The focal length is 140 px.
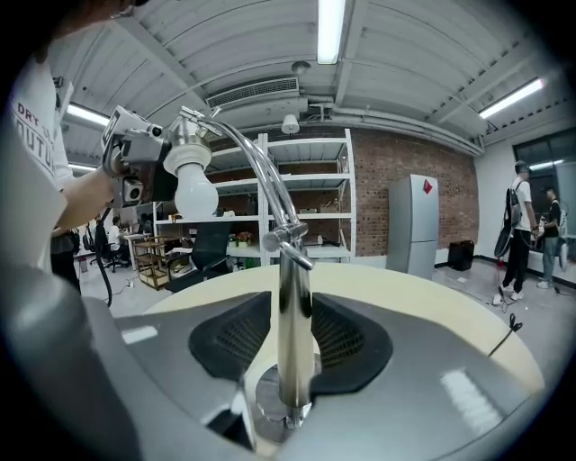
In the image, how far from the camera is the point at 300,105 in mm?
1466

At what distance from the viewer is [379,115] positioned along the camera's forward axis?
4.620 feet

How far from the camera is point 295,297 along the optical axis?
0.10 metres

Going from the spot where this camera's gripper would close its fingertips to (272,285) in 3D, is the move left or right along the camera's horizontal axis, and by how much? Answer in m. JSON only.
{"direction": "left", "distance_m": 0.067}

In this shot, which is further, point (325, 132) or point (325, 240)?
point (325, 132)

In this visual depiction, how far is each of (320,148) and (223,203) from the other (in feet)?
5.64

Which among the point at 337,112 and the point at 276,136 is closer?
the point at 337,112

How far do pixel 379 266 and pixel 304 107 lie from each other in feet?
8.72

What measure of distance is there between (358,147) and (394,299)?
2.26 metres

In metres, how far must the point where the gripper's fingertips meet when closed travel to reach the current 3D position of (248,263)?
1.95

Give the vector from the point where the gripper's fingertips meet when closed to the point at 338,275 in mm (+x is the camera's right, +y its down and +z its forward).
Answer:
(223, 169, 466)

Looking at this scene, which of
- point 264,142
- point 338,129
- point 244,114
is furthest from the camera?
point 338,129

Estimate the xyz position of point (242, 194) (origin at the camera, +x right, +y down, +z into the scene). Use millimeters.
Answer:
(-781, -515, 2083)

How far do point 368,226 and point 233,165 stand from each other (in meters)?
2.28

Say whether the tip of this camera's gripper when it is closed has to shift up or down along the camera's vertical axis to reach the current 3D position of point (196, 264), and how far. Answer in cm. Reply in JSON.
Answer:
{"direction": "down", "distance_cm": 35.2}

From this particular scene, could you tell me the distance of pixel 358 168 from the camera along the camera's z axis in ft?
6.18

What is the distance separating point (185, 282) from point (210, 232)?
1.829 ft

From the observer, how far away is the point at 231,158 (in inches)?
64.08

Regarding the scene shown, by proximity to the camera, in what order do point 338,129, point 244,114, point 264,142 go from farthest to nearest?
point 338,129 > point 244,114 > point 264,142

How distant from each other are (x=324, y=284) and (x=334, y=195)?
5.480ft

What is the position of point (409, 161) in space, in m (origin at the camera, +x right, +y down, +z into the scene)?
(2.023, -1.119, 1.749)

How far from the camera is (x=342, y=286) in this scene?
480mm

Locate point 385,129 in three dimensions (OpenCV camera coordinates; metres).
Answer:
(1.575, -1.627, 1.687)

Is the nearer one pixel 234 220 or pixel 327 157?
pixel 234 220

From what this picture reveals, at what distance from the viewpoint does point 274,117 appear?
1697 mm

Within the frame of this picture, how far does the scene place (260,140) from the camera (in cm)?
136.9

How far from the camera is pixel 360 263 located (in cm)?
199.5
